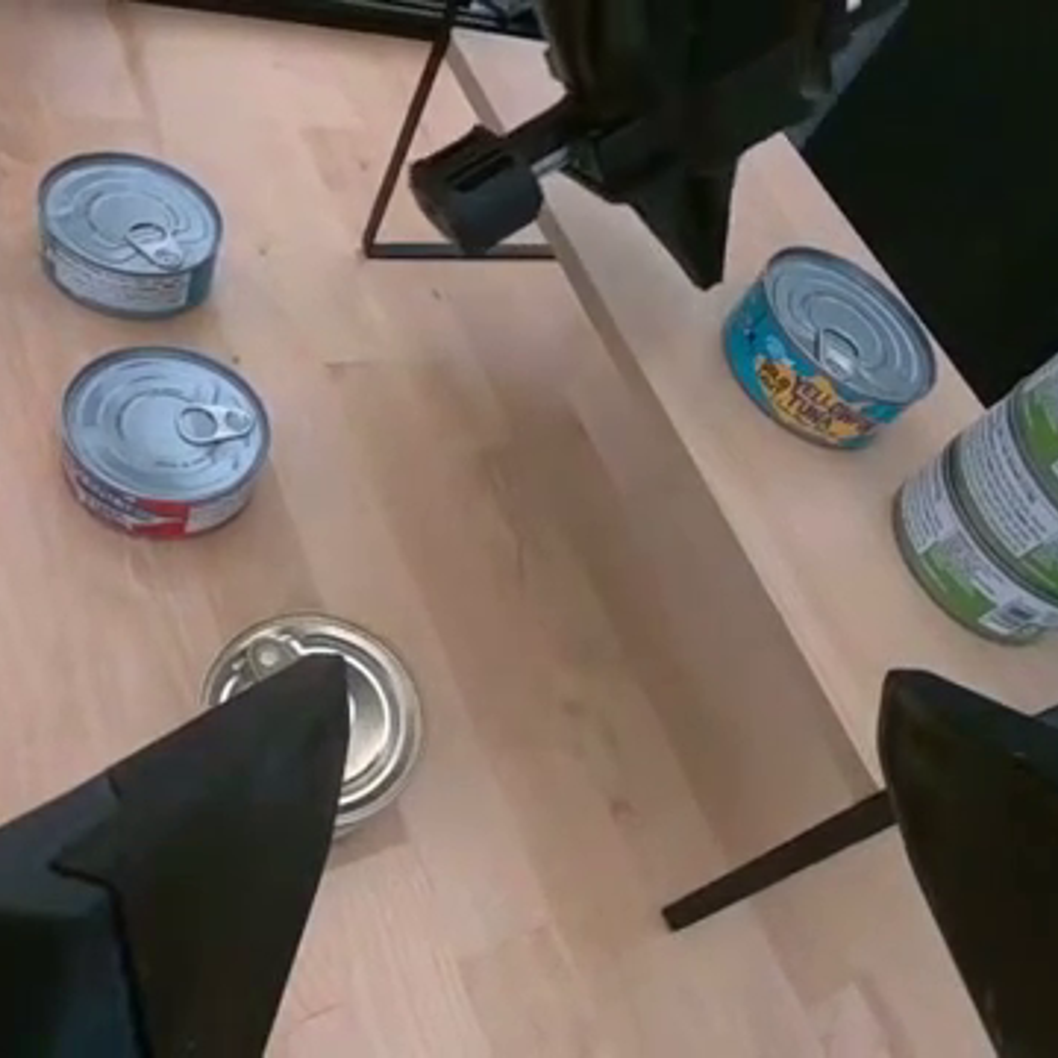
the blue-lidded tin located at x=821, y=336 measured width: 0.08 metres.
camera proximity the silver-lidded tin located at x=386, y=745 vs the blue-sided tuna tin located at x=130, y=221: The silver-lidded tin.
the blue-sided tuna tin located at x=130, y=221 width estimate: 0.08 metres.
direct distance the blue-sided tuna tin located at x=130, y=221–the blue-lidded tin located at x=821, y=336: 0.34 metres.
depth reading for the blue-lidded tin located at x=821, y=336: 0.38 metres.
